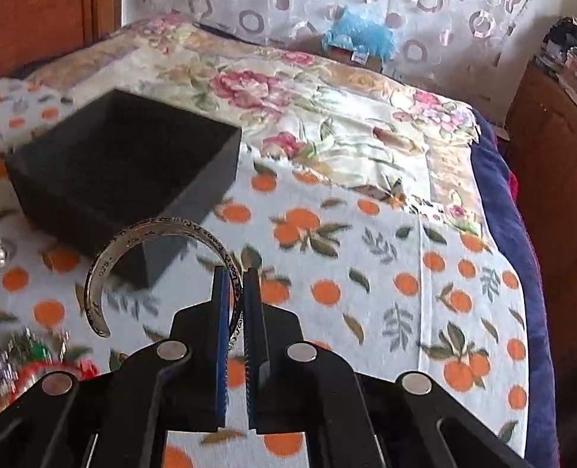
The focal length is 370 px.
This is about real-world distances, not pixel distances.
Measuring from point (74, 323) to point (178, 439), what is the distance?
9.4cm

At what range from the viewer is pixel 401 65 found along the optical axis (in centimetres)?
180.0

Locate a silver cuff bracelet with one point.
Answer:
(139, 236)

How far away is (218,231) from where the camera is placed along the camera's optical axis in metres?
0.266

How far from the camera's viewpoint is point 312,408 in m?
0.070

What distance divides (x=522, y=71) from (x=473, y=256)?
77.97 inches

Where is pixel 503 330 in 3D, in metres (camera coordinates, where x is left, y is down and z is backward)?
(-0.175, 0.082, -0.254)

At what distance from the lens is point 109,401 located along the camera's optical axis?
0.061 m

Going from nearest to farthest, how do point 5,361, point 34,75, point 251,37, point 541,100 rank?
point 5,361 < point 34,75 < point 541,100 < point 251,37

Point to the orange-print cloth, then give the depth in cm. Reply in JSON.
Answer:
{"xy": [387, 294], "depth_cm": 25.9}

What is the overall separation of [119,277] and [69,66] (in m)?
0.942

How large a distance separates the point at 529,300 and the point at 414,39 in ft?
5.154

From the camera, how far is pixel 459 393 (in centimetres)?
21.3

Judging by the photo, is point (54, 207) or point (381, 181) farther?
point (381, 181)

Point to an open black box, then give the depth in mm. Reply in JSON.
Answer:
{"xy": [125, 169], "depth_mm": 281}

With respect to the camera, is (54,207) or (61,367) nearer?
(61,367)

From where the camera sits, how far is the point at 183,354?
77 millimetres

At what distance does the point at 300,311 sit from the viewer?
23.6 centimetres

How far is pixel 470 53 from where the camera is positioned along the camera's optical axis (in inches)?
64.47

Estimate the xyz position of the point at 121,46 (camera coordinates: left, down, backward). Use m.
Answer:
(0.549, -0.625, -1.021)
